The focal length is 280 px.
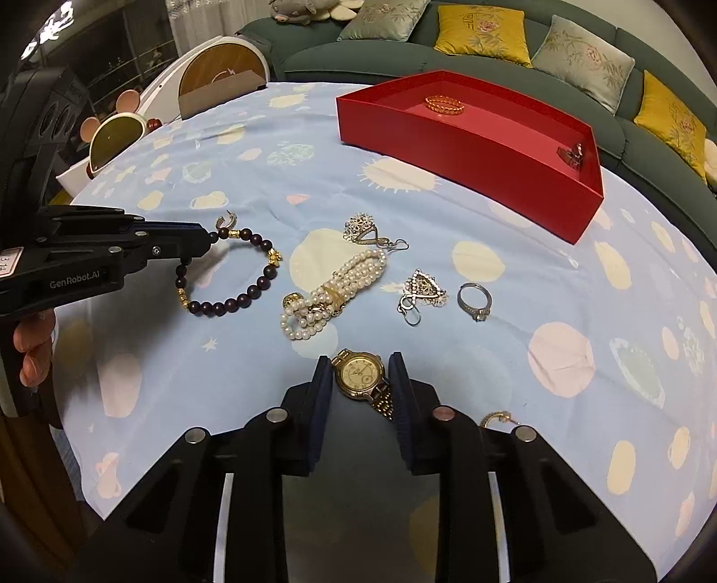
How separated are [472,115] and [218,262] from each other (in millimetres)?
357

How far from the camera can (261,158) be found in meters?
0.254

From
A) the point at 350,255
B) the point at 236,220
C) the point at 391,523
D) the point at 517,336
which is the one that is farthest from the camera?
the point at 236,220

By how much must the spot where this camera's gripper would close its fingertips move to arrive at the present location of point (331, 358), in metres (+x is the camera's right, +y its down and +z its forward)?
(-0.014, -0.004, 0.003)

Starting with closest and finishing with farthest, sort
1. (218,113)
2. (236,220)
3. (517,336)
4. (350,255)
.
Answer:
(517,336) < (350,255) < (236,220) < (218,113)

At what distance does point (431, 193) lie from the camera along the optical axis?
0.196m

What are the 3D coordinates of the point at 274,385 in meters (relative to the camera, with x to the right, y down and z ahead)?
(-0.041, 0.046, 0.125)

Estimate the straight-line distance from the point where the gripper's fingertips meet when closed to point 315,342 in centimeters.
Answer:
2.6

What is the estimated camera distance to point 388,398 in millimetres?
116

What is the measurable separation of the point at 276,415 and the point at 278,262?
0.363ft

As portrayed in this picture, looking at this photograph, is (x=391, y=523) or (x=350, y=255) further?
(x=350, y=255)

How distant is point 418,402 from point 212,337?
0.119 m

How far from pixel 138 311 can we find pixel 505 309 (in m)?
0.245

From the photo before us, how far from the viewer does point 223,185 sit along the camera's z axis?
0.755 feet

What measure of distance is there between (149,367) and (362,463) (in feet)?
0.449

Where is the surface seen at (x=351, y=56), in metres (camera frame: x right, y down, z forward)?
(-0.029, -0.921, 0.794)

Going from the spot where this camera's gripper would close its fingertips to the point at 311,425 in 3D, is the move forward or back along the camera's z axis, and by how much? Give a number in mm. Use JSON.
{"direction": "back", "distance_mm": 55}

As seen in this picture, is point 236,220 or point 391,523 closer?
point 391,523

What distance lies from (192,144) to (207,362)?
1.161 ft

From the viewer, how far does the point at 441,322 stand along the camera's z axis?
0.456 feet

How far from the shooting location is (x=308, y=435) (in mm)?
70

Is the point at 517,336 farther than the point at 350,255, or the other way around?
the point at 350,255

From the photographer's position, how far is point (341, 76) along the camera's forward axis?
85.3 centimetres

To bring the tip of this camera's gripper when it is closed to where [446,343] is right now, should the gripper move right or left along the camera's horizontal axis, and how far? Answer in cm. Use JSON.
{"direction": "right", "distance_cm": 4.3}

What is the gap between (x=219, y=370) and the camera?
0.425 ft

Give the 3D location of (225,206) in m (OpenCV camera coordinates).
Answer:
(-0.115, -0.072, 0.210)

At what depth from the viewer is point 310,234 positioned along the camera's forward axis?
18.0 centimetres
